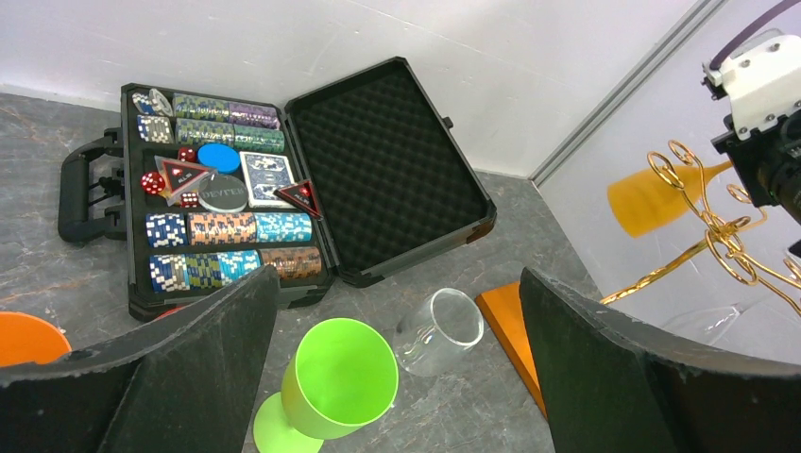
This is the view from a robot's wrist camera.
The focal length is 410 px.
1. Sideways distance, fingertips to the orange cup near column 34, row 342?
Left: 0.220 meters
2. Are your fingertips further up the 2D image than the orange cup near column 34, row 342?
Yes
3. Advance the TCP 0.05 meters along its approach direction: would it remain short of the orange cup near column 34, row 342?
No
